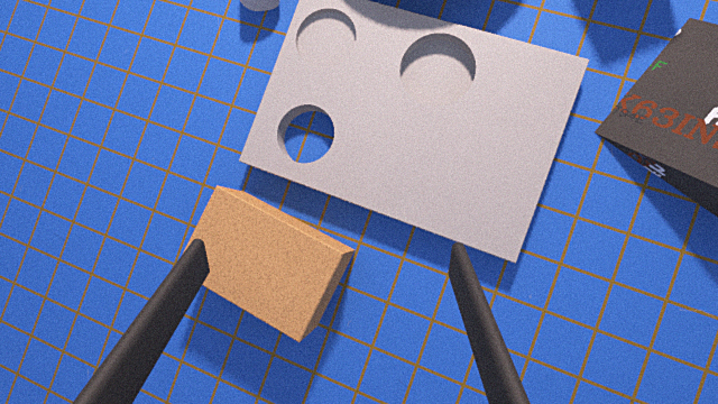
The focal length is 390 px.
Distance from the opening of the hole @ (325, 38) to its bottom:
5 mm
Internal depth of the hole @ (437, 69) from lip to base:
10 mm
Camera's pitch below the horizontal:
80 degrees
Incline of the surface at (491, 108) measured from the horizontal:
0 degrees
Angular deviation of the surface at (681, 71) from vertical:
65 degrees
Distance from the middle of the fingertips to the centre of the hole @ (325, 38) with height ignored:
148 mm
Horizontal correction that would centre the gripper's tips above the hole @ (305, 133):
91 mm
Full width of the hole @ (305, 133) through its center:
42 mm
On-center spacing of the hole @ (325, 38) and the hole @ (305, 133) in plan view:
69 mm
